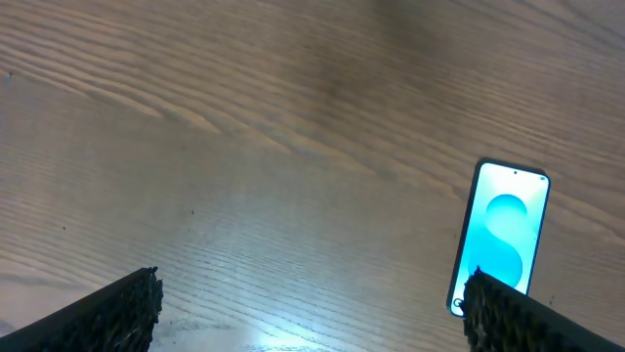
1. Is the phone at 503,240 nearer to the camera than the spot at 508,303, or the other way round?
spot at 508,303
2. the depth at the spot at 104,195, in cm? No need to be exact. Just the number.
31
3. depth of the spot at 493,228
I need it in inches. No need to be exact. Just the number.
12
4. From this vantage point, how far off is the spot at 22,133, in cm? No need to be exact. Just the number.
31
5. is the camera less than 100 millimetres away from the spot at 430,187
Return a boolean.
False
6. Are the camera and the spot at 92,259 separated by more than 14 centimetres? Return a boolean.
True
